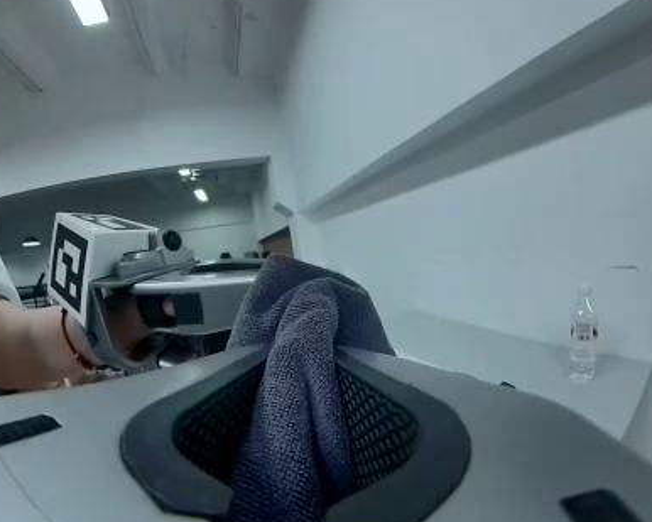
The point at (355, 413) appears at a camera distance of 3.6 inches.
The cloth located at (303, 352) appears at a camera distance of 3.9 inches.
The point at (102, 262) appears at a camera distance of 5.4 inches.
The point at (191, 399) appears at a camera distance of 2.6 inches.
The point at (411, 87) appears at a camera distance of 29.9 inches.
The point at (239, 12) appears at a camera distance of 55.8 inches.
